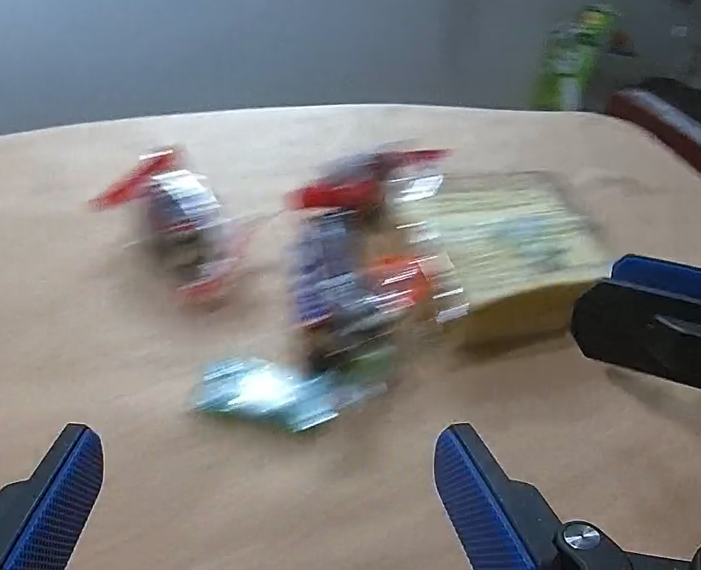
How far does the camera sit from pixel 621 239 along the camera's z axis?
32.6 centimetres

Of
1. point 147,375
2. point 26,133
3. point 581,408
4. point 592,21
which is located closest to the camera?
point 147,375

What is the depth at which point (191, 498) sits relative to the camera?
0.513 ft

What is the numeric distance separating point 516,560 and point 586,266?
7.47 inches

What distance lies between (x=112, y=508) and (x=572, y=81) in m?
1.031

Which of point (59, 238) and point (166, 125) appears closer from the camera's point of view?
point (59, 238)

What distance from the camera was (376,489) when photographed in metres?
0.172

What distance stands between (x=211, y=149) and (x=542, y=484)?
0.273 meters

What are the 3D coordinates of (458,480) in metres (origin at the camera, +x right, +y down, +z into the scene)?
(0.024, 0.041, 0.105)

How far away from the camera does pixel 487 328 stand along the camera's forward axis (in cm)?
21.2

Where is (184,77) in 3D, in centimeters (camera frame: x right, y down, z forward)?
(-24.2, -31.6, 72.0)

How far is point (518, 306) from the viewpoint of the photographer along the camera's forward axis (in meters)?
0.215

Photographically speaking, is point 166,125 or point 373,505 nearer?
point 373,505

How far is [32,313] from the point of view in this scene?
0.201 meters

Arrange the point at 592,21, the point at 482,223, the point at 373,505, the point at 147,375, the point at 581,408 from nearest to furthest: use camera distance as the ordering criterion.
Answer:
the point at 373,505, the point at 147,375, the point at 581,408, the point at 482,223, the point at 592,21

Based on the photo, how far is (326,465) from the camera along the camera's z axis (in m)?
0.176

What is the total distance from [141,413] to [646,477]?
20.9 centimetres

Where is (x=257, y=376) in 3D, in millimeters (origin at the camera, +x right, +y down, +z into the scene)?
(-35, 35, 195)

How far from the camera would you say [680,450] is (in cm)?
20.1

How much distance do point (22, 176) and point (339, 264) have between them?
0.217m

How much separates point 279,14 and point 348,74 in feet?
0.524

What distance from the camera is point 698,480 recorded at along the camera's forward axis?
0.190 meters

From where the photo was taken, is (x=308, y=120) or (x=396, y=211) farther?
(x=308, y=120)
